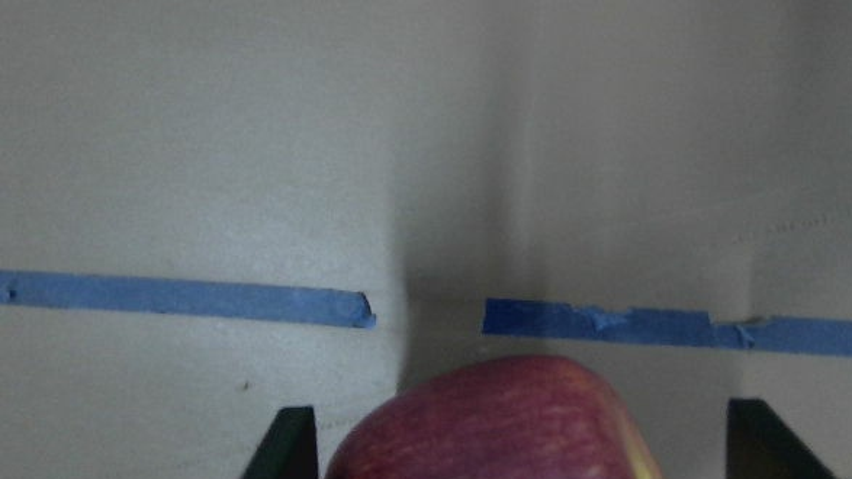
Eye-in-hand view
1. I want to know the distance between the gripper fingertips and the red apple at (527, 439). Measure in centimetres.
About 2.1 cm straight-line.
